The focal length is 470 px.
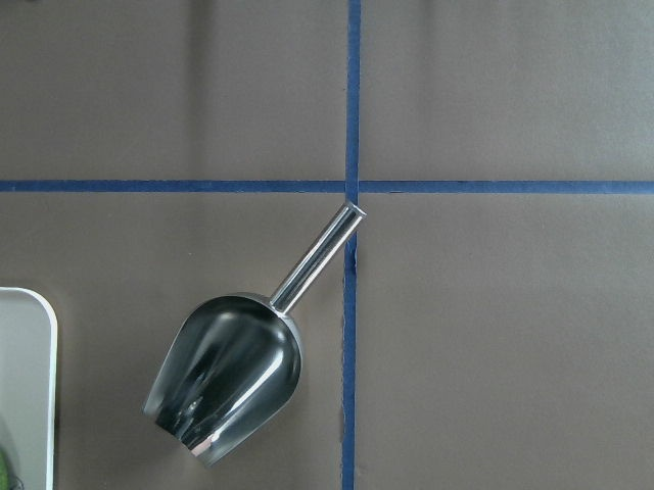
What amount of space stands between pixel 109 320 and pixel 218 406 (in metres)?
0.122

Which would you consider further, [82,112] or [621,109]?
[82,112]

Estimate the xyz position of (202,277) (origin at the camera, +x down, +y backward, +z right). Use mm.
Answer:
(28, -394, -105)

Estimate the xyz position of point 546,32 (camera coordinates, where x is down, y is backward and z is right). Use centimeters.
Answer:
(-17.1, -38.1, 17.6)

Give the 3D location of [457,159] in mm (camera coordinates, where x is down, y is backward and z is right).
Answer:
(-68, -383, 104)

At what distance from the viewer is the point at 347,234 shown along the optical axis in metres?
0.332

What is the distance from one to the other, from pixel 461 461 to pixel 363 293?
6.11 inches

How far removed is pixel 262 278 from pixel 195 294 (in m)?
0.058

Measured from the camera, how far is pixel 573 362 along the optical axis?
37.4cm

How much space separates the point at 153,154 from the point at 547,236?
1.082 feet

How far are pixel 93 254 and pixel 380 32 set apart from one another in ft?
0.995

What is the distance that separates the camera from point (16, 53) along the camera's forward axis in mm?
407

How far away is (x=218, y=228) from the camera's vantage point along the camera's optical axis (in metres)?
0.394

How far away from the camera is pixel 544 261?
377 millimetres

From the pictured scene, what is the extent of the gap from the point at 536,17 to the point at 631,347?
0.900 feet

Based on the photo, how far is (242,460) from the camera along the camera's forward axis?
1.272 feet

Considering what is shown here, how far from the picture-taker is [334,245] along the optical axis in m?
0.333

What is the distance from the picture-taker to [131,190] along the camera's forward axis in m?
0.398

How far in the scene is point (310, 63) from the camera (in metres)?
0.392
